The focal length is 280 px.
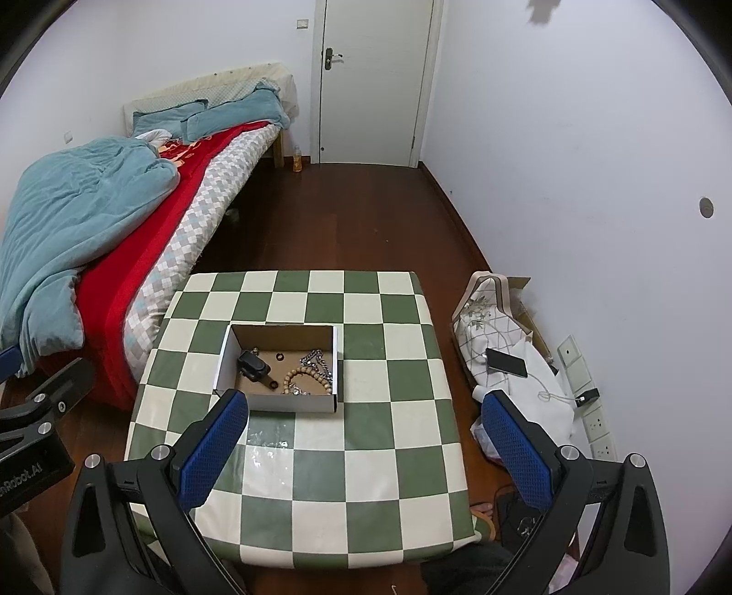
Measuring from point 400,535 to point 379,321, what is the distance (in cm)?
37.9

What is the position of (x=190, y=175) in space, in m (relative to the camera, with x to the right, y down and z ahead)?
(-0.682, -0.532, 0.857)

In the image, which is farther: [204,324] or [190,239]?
[190,239]

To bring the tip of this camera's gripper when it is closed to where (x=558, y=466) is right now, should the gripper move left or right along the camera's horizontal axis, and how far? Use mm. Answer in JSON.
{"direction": "right", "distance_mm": 57}

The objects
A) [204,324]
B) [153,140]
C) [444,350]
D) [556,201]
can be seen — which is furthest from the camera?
[153,140]

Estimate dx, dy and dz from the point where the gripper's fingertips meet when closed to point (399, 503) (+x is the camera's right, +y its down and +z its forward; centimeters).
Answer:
(4.8, 23.3, 19.9)

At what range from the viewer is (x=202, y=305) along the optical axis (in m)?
0.527

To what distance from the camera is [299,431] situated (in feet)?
1.274

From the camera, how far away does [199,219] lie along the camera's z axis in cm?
74.1

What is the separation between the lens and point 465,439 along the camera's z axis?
0.806 m

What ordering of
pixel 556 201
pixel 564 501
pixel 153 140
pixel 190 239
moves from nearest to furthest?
pixel 564 501
pixel 190 239
pixel 556 201
pixel 153 140

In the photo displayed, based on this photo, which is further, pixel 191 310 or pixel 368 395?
pixel 191 310

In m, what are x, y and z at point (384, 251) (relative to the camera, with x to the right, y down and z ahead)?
(0.099, -0.301, 1.396)

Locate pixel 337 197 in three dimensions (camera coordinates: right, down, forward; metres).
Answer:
(-0.173, -0.747, 1.743)

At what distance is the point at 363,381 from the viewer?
45.4 cm

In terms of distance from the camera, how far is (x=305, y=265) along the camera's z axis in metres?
1.278

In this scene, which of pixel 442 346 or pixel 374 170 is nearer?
pixel 442 346

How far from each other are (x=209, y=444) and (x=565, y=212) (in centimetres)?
103.0

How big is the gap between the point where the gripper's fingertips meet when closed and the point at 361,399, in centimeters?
32.2

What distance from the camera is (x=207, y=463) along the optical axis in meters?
0.071

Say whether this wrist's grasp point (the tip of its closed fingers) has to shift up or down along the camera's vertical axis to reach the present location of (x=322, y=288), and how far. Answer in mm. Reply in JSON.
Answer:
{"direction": "up", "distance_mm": 83}

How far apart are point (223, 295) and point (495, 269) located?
44.76 inches

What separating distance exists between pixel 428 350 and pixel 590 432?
2.077 ft

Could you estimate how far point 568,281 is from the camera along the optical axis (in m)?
0.740

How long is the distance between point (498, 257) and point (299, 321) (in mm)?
1017

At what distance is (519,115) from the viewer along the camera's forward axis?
832mm

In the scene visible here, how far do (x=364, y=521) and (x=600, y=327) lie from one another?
30.69 inches
